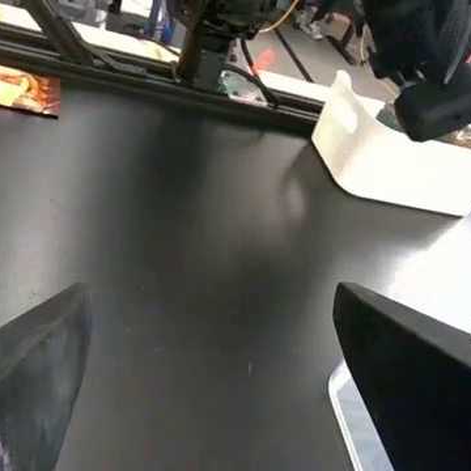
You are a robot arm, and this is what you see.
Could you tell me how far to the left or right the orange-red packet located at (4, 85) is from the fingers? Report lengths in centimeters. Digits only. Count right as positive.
-18.1
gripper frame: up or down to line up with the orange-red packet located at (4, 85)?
up
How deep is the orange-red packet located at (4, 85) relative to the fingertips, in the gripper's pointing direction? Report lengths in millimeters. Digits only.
331
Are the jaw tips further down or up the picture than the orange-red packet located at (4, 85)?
down
